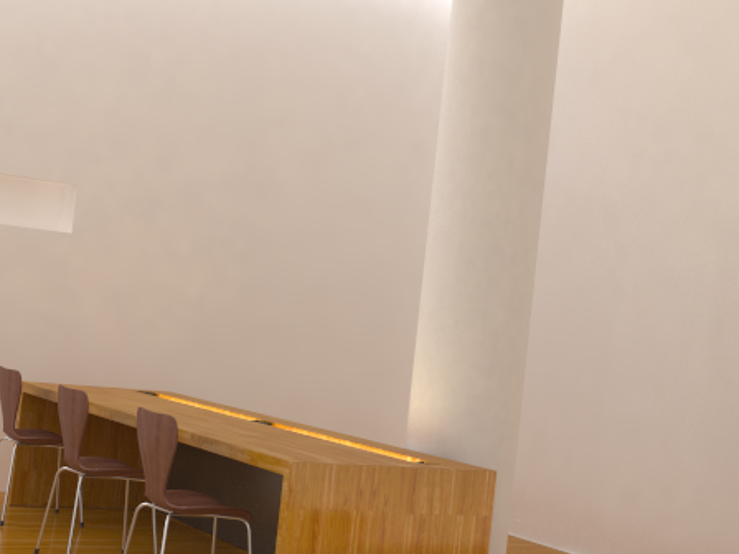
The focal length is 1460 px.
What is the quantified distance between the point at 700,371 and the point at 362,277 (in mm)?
2635

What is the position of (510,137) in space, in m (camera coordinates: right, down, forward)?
(0.52, -0.52, 5.42)

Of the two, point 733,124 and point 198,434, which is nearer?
point 198,434

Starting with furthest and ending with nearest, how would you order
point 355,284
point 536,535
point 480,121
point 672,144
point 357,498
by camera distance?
point 355,284, point 536,535, point 672,144, point 480,121, point 357,498

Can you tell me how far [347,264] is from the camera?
8718mm

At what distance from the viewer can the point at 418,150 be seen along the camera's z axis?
29.3 feet

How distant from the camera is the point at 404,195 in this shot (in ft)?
29.2

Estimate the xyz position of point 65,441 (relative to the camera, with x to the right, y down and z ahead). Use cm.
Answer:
(-120, 65, 597)

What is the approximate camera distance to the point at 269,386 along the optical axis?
850 centimetres

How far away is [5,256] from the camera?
25.7 feet

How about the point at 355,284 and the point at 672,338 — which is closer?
the point at 672,338

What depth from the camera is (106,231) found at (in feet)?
26.5

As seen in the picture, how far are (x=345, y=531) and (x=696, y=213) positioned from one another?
2950 millimetres

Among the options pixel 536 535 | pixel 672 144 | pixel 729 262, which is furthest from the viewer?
pixel 536 535

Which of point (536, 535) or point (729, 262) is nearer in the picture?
point (729, 262)

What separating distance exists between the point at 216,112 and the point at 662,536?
3.45 meters

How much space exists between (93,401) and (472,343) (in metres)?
1.89

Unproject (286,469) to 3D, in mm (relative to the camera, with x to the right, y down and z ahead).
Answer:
(-256, 599, 4595)

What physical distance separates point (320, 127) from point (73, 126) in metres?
1.44

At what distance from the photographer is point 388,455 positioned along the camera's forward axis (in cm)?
529

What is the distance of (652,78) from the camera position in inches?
287

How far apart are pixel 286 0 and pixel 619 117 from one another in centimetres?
217

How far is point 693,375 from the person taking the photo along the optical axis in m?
6.74
